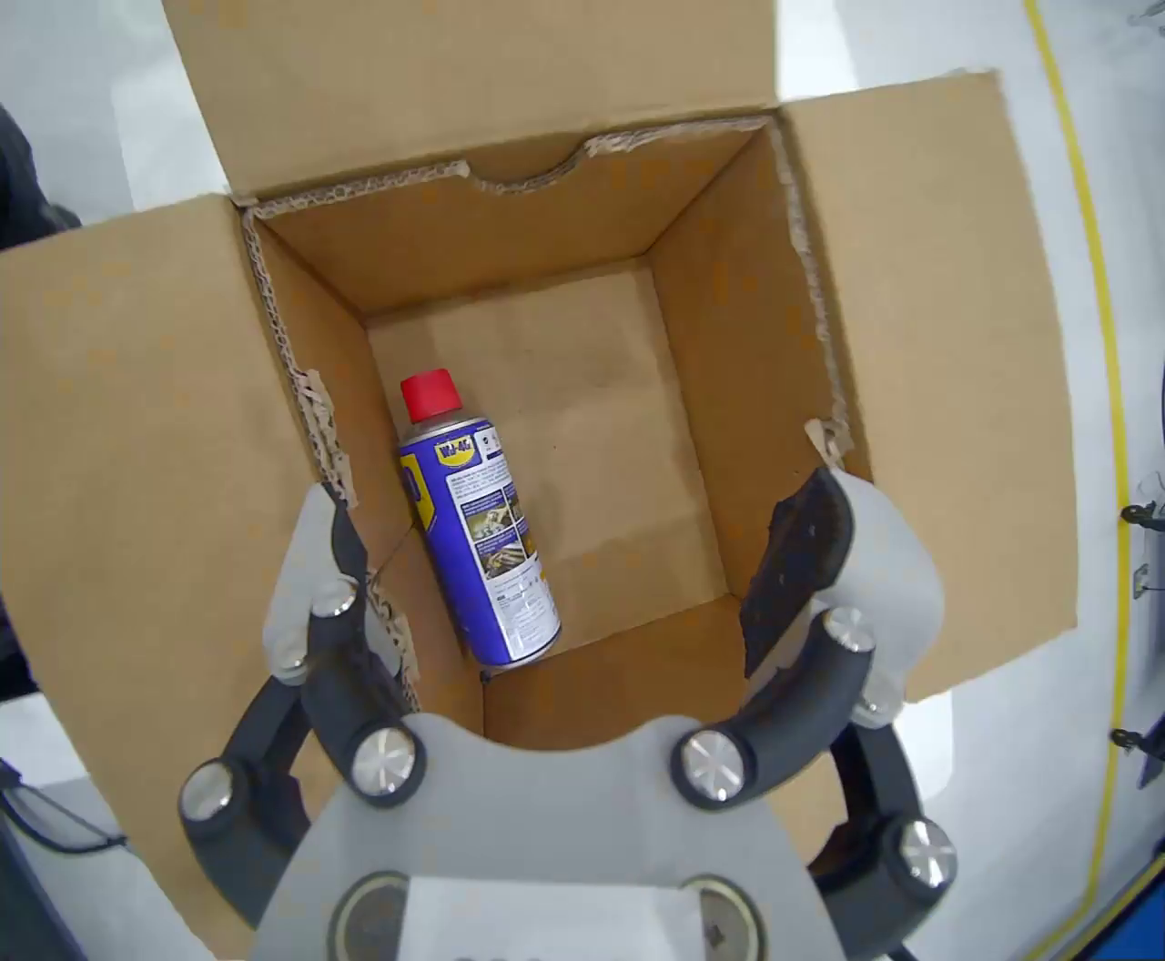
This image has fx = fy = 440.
**To grasp the red cap, what opening width is needed in mm? Number only.**
31

**What's the depth to the red cap in mm? Number only.**
269

